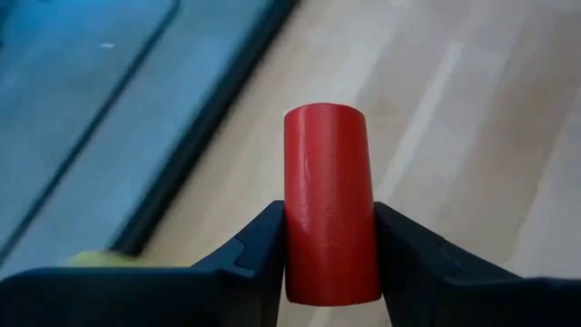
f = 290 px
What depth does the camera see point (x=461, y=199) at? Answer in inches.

I'd estimate 7.9 inches.

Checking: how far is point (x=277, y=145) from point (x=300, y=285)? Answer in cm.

Best guess: 16.9 centimeters.

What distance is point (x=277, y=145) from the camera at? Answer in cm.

It's about 24.3 centimeters away.

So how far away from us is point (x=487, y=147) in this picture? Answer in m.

That's 0.207 meters.

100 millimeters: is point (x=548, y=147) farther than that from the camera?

yes

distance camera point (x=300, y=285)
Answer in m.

Close to 0.083 meters.

